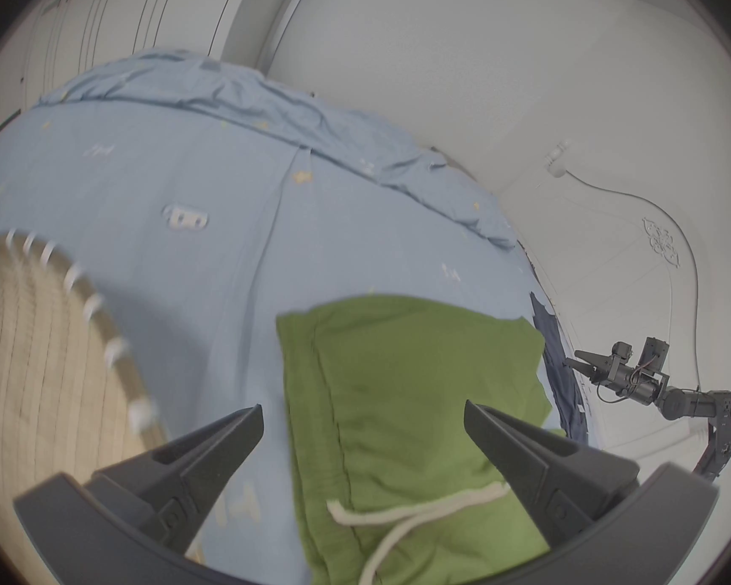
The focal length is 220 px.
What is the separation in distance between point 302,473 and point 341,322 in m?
0.126

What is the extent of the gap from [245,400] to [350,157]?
45.7 cm

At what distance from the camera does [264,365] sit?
0.505 feet

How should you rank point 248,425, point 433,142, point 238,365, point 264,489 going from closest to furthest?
point 248,425 < point 264,489 < point 238,365 < point 433,142

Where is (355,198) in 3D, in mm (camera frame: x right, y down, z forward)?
(-16, -160, 360)

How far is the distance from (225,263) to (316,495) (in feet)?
0.654

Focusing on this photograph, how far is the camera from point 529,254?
93.1cm

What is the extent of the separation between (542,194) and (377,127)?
37.41 inches

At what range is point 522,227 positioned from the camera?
981 mm

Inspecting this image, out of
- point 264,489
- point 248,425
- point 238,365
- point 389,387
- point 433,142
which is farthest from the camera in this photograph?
point 433,142

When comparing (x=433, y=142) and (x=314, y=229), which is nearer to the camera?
(x=314, y=229)

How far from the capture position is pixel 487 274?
49.5cm

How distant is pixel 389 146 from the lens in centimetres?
48.7

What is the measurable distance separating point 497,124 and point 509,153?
0.240 metres

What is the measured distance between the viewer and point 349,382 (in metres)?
0.167

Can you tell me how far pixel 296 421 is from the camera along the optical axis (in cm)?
13.1

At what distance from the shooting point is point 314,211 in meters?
0.285

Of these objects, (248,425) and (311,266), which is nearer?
(248,425)

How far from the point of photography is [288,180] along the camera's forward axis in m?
0.295

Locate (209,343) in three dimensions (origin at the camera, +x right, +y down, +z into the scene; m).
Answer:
(-0.116, 0.037, 0.140)

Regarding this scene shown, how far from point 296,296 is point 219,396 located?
4.30 inches

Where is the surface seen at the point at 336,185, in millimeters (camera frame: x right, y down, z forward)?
(-49, -183, 353)

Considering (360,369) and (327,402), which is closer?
(327,402)
